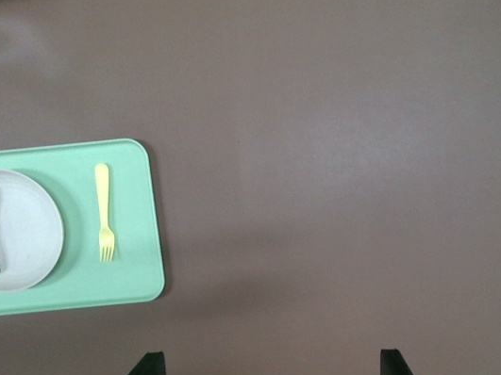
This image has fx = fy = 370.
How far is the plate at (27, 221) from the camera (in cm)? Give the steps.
Physical size ≈ 18.0 cm
Edge pixels: (28, 177), (28, 287)
Size in the image = 287 − 177 = 110 px
Depth = focal length × physical size / size in the image = 370 × 18.0 / 110 = 60.5 cm
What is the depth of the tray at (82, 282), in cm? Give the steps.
Physical size ≈ 26.6 cm
Edge pixels: (64, 145), (80, 306)
Size in the image = √((80 − 64)² + (306 − 145)²) = 162 px
Depth = focal length × physical size / size in the image = 370 × 26.6 / 162 = 60.8 cm
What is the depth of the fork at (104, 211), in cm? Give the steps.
Physical size ≈ 15.9 cm
Edge pixels: (102, 163), (108, 261)
Size in the image = √((108 − 102)² + (261 − 163)²) = 98 px
Depth = focal length × physical size / size in the image = 370 × 15.9 / 98 = 60.0 cm
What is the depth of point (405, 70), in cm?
56.7
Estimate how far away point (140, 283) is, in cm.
60.1
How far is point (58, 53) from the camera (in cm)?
56.6
